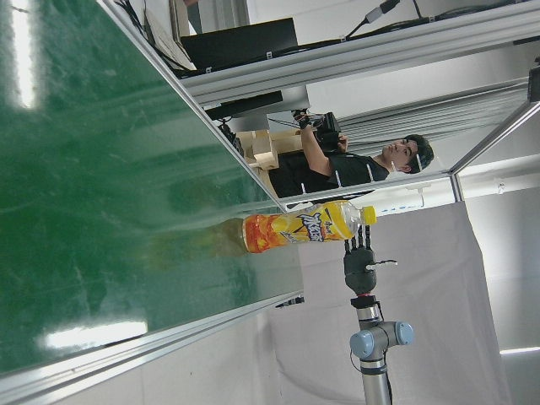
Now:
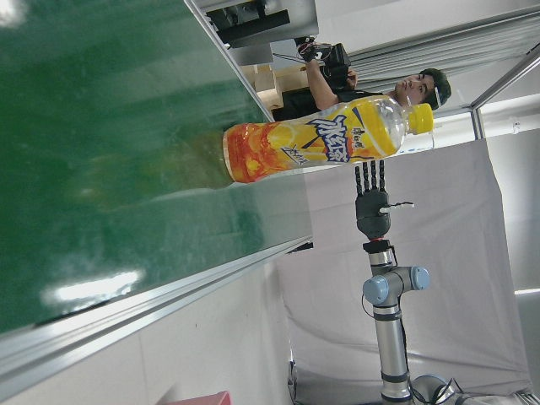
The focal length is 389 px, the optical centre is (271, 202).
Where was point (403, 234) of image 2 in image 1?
[391, 290]
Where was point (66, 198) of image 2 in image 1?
[128, 268]
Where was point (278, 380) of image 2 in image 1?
out of view
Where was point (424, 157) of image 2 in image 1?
[409, 217]
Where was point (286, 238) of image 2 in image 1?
[278, 292]
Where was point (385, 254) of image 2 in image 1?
[371, 309]
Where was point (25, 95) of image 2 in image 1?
[112, 208]
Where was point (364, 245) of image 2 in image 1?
[352, 300]
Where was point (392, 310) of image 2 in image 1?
[378, 364]
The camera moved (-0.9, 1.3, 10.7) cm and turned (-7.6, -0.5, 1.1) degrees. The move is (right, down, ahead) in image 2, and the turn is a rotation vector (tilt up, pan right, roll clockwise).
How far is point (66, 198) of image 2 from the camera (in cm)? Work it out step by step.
Match in image 1: (128, 268)
Lens distortion: small
Corrected for the turn = (128, 268) rotated by (7.6, 0.5, -1.1) degrees = (135, 218)
Disparity in x = 135 - 66 = 69 px
Pixels from centre = 135 - 271 = -136 px
Depth = (focal length * move right - pixels from centre * move ahead) / disparity = (389 * (-0.9) - (-136) * 10.7) / 69 = (-350.1 - (-1455.2)) / 69 = 1105.1 / 69 = 16.0 cm
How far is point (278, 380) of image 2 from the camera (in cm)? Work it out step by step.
Match in image 1: out of view, so can't triangulate
Depth ~ 135.7 cm
